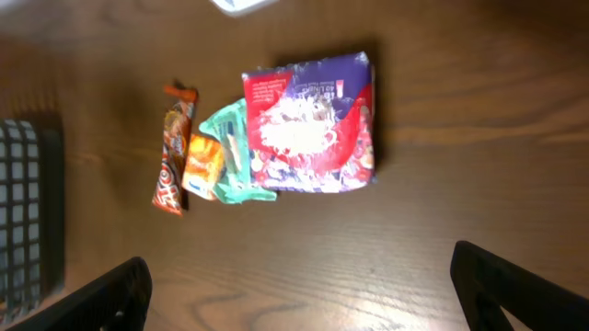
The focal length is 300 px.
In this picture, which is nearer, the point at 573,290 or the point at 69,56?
the point at 573,290

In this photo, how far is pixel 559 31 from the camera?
239mm

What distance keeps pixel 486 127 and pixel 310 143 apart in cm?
15.6

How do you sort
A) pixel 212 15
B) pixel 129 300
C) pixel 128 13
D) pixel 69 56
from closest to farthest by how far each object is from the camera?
pixel 129 300
pixel 212 15
pixel 128 13
pixel 69 56

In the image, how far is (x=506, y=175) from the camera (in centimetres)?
25.7

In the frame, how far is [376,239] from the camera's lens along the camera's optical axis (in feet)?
1.010

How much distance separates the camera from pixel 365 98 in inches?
10.23

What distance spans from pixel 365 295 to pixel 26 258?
56.5 centimetres

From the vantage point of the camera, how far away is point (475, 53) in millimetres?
264

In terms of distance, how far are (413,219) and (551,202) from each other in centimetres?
10.9

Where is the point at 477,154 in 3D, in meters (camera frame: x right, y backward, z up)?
(0.166, -0.266, 0.009)

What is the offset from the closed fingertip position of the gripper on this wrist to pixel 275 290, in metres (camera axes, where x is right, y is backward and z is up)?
(-0.020, -0.269, -0.119)

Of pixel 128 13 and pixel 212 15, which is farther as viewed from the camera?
pixel 128 13

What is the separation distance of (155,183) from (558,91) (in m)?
0.480

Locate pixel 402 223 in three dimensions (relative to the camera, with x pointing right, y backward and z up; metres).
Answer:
(0.110, -0.296, -0.059)

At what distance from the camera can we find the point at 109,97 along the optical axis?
491 mm

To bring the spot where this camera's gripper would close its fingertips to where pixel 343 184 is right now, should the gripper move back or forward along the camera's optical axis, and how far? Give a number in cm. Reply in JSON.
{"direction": "forward", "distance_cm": 17.5}

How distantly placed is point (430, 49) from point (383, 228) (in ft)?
0.591

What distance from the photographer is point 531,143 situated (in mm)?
249

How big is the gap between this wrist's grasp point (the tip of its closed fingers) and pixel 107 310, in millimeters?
50

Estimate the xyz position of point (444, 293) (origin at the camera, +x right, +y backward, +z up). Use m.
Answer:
(0.145, -0.281, -0.123)

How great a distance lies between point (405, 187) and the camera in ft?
0.964

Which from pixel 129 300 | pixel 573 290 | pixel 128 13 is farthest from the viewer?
pixel 128 13

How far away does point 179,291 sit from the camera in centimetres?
43.6

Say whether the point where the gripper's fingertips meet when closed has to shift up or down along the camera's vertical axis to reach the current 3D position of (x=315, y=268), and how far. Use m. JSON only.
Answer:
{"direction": "down", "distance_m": 0.083}

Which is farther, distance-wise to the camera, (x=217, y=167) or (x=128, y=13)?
(x=128, y=13)

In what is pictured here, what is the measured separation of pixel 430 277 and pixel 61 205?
0.626m
